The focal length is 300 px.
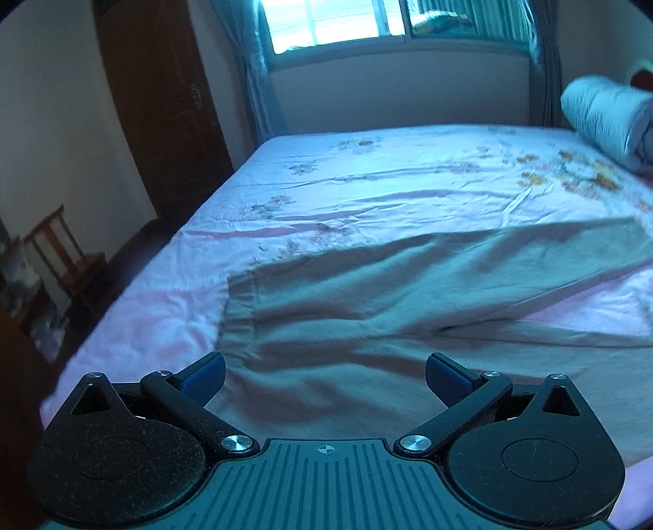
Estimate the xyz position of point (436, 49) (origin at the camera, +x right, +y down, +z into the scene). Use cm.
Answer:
(62.4, -131.4, 127.4)

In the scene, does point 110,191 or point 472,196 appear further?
point 110,191

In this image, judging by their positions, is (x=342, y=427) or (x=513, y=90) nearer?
(x=342, y=427)

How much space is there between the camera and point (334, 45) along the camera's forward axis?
137.0cm

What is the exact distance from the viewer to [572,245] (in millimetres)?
418

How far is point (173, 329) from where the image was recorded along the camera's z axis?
1.482 feet

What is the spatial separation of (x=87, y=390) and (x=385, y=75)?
6.056ft

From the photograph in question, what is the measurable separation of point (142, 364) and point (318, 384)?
28.5 centimetres

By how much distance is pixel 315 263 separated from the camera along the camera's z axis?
492 mm

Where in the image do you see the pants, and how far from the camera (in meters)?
(367, 318), 0.386 meters

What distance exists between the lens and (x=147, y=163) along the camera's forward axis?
197.4 cm

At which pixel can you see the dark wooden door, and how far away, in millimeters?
(163, 114), 1702 millimeters

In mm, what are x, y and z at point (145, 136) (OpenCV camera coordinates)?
(-1363, -1095, 1822)

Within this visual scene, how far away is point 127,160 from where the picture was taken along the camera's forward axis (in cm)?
191.9

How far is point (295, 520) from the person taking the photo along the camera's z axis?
4.0cm

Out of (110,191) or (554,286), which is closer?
(554,286)

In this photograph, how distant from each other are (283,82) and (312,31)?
413mm

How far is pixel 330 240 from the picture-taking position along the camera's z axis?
1.888 feet

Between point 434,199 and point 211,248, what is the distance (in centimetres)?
49.5
